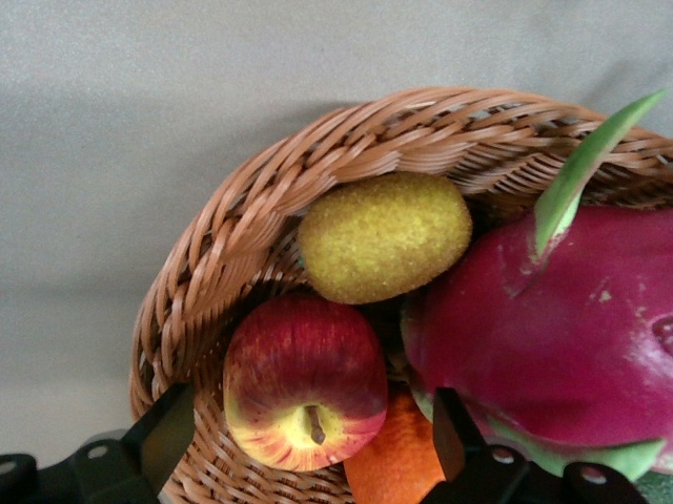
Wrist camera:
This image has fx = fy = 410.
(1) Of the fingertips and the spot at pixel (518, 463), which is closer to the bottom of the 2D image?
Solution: The spot at pixel (518, 463).
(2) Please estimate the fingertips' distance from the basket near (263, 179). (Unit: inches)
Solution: 3.7 in.
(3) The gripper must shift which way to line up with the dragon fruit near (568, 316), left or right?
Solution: Right.
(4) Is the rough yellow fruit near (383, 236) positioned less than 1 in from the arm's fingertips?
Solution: Nope.
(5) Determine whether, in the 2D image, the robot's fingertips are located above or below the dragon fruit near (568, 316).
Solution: Below.
